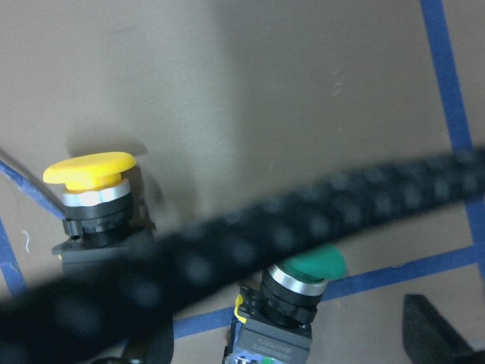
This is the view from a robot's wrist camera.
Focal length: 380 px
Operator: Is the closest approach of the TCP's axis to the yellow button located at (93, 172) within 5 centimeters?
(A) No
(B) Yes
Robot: A
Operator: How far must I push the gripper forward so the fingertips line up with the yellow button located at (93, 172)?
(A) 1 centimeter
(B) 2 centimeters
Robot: A
